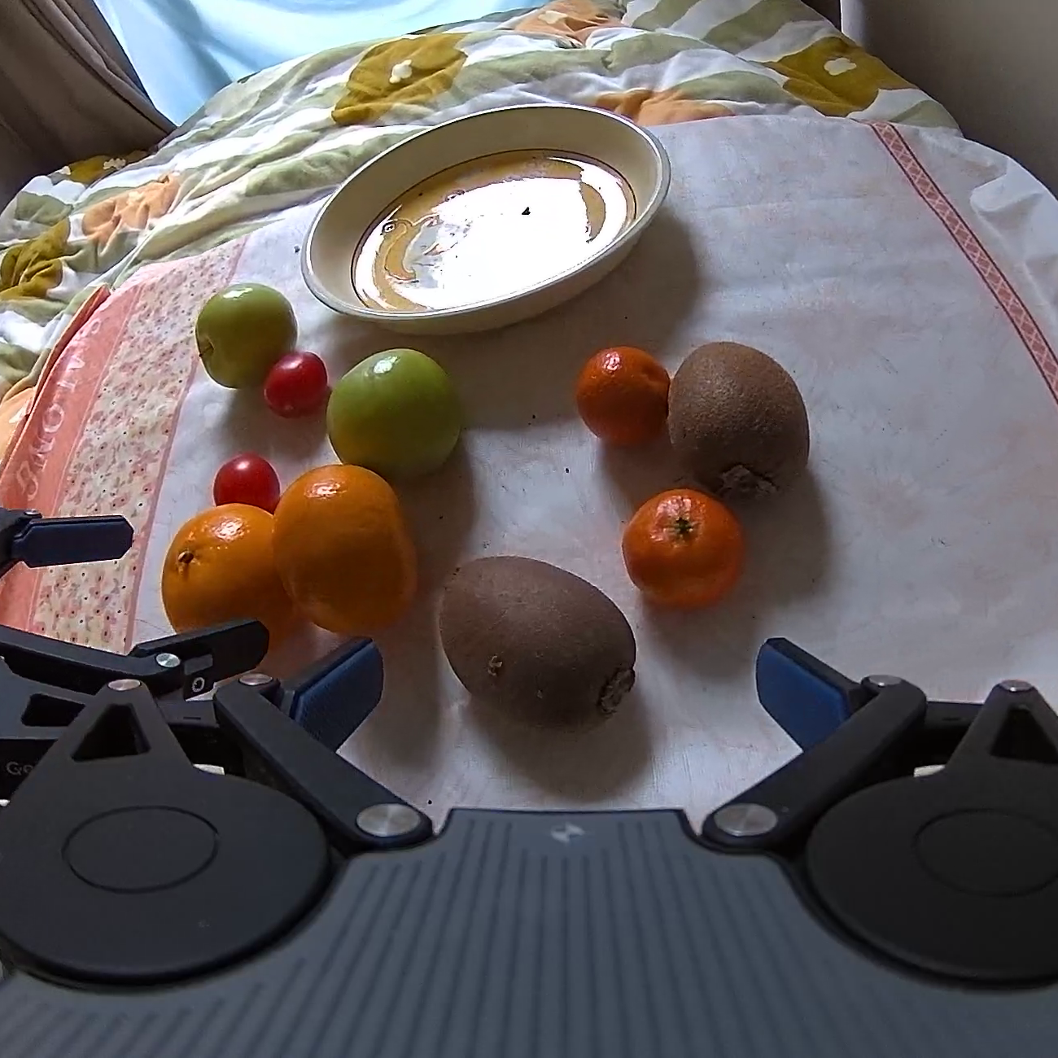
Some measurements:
Moving the cloth @ (996,509) over to the bowl @ (481,222) requires a horizontal shift in the frame to the left.
toward the kiwi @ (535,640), the camera-relative depth direction for the bowl @ (481,222): closer
To place the kiwi at the cloth @ (996,509), the robot would have to move it horizontally to the right in the image.
In image terms, the vertical direction the kiwi must move to reach the bowl @ (481,222) is up.
In this shot, the vertical image direction of the cloth @ (996,509) with respect to the bowl @ (481,222) is down.
